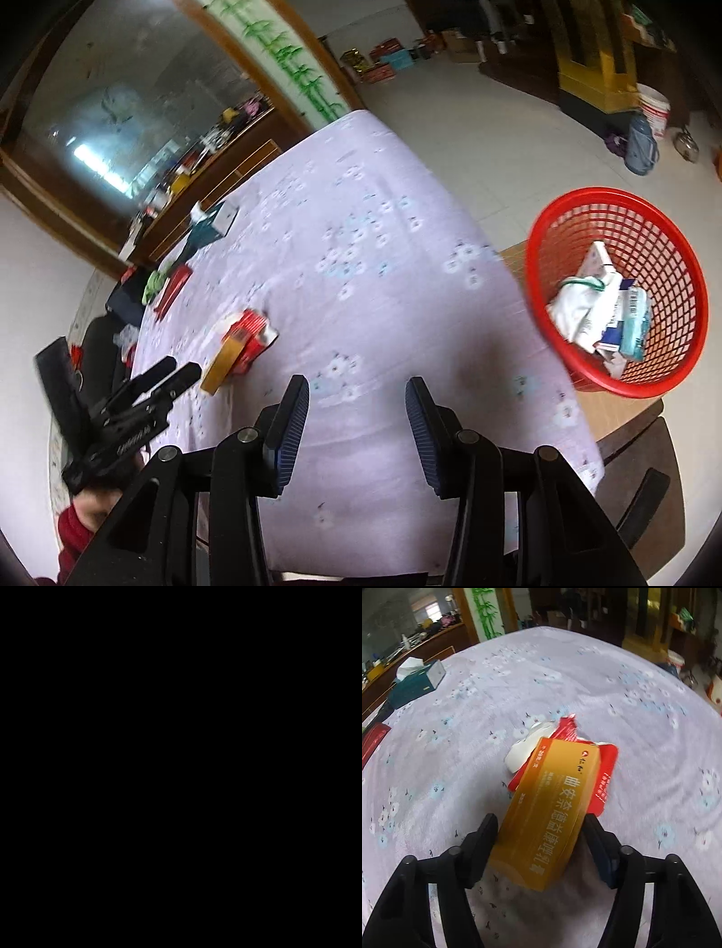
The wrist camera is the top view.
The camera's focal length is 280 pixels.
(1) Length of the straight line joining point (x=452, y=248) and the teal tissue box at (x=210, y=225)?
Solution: 563 mm
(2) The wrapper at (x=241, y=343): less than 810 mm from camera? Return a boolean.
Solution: true
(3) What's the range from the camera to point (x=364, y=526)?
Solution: 187 mm
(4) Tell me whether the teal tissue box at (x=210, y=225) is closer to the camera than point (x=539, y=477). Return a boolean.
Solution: false
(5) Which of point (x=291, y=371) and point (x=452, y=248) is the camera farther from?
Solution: point (x=291, y=371)
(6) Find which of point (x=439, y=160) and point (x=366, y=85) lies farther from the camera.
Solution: point (x=366, y=85)
